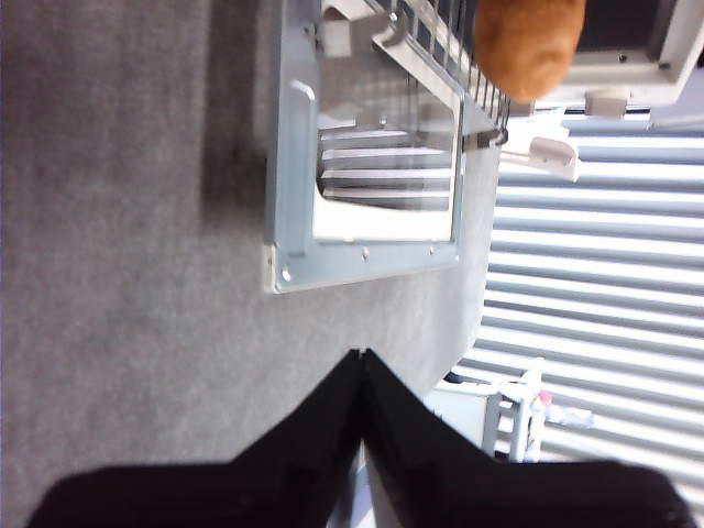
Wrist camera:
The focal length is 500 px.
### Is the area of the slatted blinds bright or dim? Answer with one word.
Bright

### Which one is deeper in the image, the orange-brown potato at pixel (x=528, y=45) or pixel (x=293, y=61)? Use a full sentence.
Comparing how far pixel (x=293, y=61) and the orange-brown potato at pixel (x=528, y=45) are from the camera, the farther is the orange-brown potato at pixel (x=528, y=45).

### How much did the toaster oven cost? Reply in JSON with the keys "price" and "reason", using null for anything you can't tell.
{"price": null, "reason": "a photo can't show what it cost"}

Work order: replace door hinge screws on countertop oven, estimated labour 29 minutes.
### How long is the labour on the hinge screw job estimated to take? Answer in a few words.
29 minutes

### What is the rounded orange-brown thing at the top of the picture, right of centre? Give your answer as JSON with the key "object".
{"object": "what looks like a potato"}

